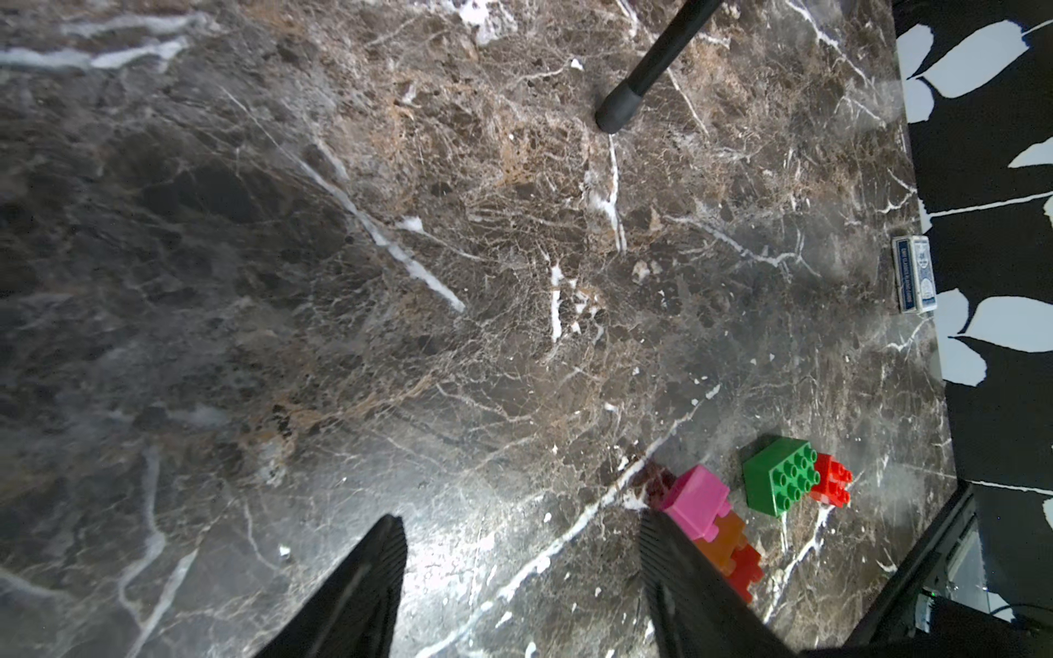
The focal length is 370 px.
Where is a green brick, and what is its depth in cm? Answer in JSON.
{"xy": [780, 474], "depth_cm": 26.0}
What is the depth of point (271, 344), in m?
0.13
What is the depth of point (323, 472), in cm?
13.9
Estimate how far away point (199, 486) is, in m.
0.12
